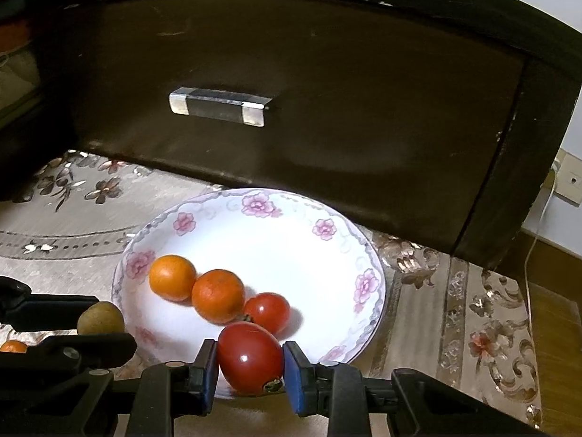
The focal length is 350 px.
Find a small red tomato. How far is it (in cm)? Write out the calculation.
Pixel: (249, 356)
Edge pixels: (250, 322), (250, 394)
Apparent size = 394 - 322 = 72 px
Actual size ≈ 2.9 cm
Distance = focal length * actual size / apparent size = 350 * 2.9 / 72 = 14.1 cm
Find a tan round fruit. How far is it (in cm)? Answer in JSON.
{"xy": [102, 318], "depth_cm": 15.7}
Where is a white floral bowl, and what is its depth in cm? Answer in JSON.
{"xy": [286, 243], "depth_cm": 28.0}
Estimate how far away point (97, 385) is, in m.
0.081
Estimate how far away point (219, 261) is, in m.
0.272
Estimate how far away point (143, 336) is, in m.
0.206
